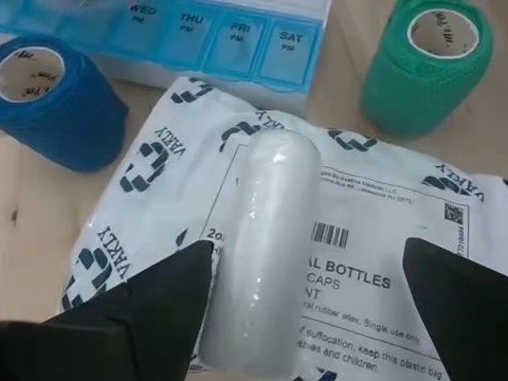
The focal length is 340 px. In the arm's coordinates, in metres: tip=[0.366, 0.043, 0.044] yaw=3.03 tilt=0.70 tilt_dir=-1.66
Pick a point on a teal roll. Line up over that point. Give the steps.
Teal roll: pixel (429, 64)
Spot straight below the gripper: (309, 250)
Error right in the image ≈ 0.052 m
Error up in the image ≈ 0.077 m
Image right, in the arm's axes = (cos(yaw), sin(yaw)) = (cos(3.03), sin(3.03)) = (-0.994, 0.111)
Image up, in the arm's axes = (-sin(yaw), cos(yaw)) = (-0.111, -0.994)
Move = error right × image right + error up × image up = 0.052 × (-0.994, 0.111) + 0.077 × (-0.111, -0.994) = (-0.060, -0.071) m
Target = tip + move = (0.366, 0.043) + (-0.060, -0.071) = (0.306, -0.028) m
Distance to move = √((-0.060)² + (-0.071)²) = 0.093 m
Lined up to begin with (within 0.02 m)? 0.093 ≥ 0.02, so no
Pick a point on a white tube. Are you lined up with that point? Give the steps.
White tube: pixel (258, 243)
Spot straight below the gripper: (309, 250)
Error right in the image ≈ -0.015 m
Error up in the image ≈ 0.000 m
Image right, in the arm's axes = (cos(yaw), sin(yaw)) = (cos(3.03), sin(3.03)) = (-0.994, 0.111)
Image up, in the arm's axes = (-sin(yaw), cos(yaw)) = (-0.111, -0.994)
Move = error right × image right + error up × image up = -0.015 × (-0.994, 0.111) + 0.000 × (-0.111, -0.994) = (0.015, -0.002) m
Target = tip + move = (0.366, 0.043) + (0.015, -0.002) = (0.381, 0.041) m
Distance to move = √(0.015² + (-0.002)²) = 0.015 m
Lined up (within 0.02 m)? 0.015 < 0.02, so yes
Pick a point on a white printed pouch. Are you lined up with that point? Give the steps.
White printed pouch: pixel (361, 264)
Spot straight below the gripper: (309, 250)
Error right in the image ≈ 0.019 m
Error up in the image ≈ -0.002 m
Image right, in the arm's axes = (cos(yaw), sin(yaw)) = (cos(3.03), sin(3.03)) = (-0.994, 0.111)
Image up, in the arm's axes = (-sin(yaw), cos(yaw)) = (-0.111, -0.994)
Move = error right × image right + error up × image up = 0.019 × (-0.994, 0.111) + (-0.002) × (-0.111, -0.994) = (-0.019, 0.004) m
Target = tip + move = (0.366, 0.043) + (-0.019, 0.004) = (0.347, 0.047) m
Distance to move = √((-0.019)² + 0.004²) = 0.019 m
Lined up (within 0.02 m)? 0.019 < 0.02, so yes
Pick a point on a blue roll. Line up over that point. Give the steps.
Blue roll: pixel (42, 101)
Spot straight below the gripper: (309, 250)
Error right in the image ≈ -0.105 m
Error up in the image ≈ 0.062 m
Image right, in the arm's axes = (cos(yaw), sin(yaw)) = (cos(3.03), sin(3.03)) = (-0.994, 0.111)
Image up, in the arm's axes = (-sin(yaw), cos(yaw)) = (-0.111, -0.994)
Move = error right × image right + error up × image up = -0.105 × (-0.994, 0.111) + 0.062 × (-0.111, -0.994) = (0.097, -0.073) m
Target = tip + move = (0.366, 0.043) + (0.097, -0.073) = (0.463, -0.030) m
Distance to move = √(0.097² + (-0.073)²) = 0.121 m
Lined up to begin with (within 0.02 m)? 0.121 ≥ 0.02, so no
